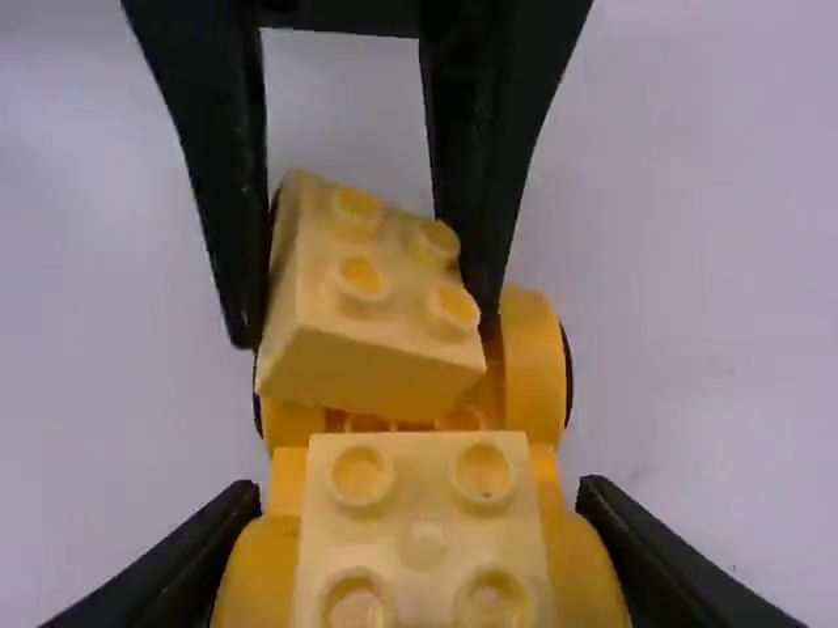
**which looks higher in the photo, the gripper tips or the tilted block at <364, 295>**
the tilted block at <364, 295>

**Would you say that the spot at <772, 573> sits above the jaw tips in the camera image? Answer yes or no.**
no

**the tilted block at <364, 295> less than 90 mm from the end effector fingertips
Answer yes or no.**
yes

